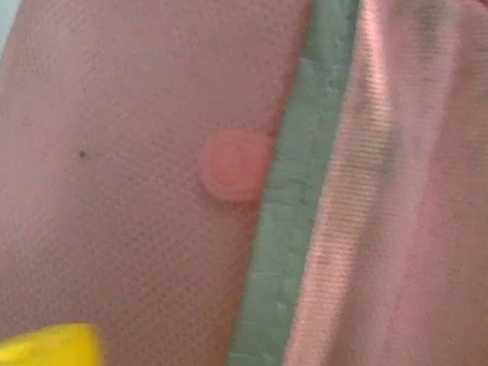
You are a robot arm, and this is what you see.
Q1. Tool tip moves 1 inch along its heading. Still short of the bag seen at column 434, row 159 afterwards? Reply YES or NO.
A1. NO

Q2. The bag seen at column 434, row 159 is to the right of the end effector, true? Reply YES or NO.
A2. YES

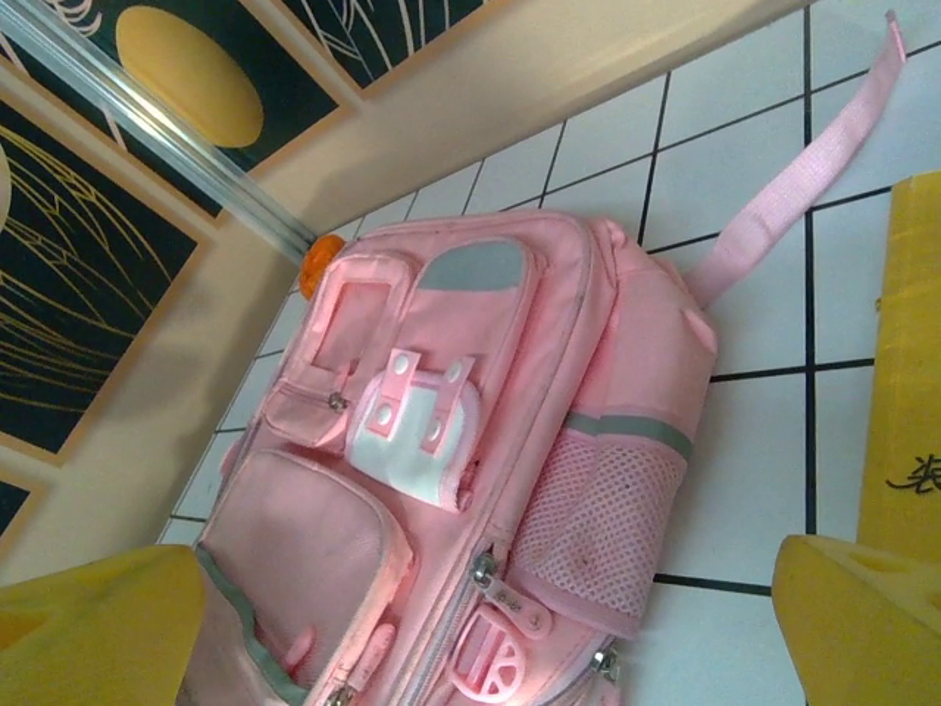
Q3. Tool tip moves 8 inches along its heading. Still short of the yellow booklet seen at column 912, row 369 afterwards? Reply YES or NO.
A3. NO

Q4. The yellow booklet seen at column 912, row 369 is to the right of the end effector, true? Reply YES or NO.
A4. YES

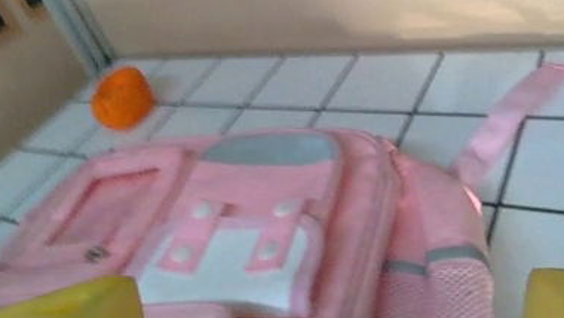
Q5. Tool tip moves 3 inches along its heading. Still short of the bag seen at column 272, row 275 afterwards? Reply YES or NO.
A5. YES

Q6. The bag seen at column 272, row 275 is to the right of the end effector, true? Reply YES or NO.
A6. NO

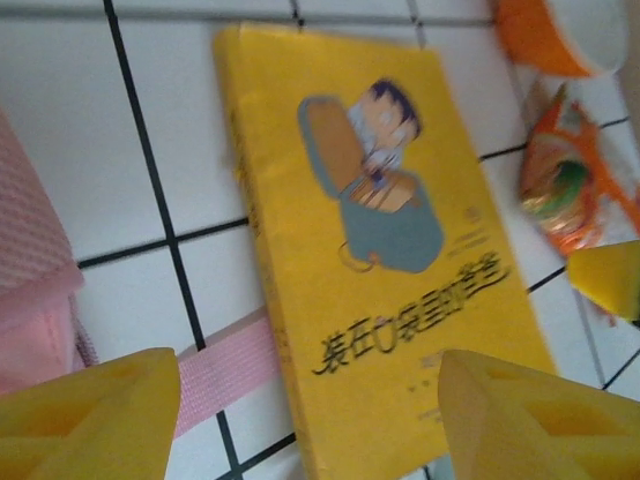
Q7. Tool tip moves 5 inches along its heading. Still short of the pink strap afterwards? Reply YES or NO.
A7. NO

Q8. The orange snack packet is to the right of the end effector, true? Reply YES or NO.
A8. YES

